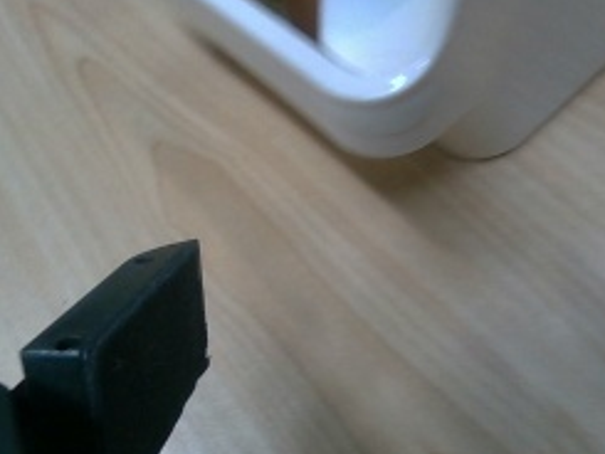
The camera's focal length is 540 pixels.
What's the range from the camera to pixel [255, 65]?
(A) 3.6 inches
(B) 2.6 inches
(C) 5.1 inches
(C)
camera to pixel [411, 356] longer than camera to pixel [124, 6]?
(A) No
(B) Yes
(A)
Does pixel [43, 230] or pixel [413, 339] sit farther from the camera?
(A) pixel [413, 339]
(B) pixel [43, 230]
(B)
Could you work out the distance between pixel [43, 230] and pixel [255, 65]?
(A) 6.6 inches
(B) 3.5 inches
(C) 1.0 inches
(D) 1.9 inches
(B)
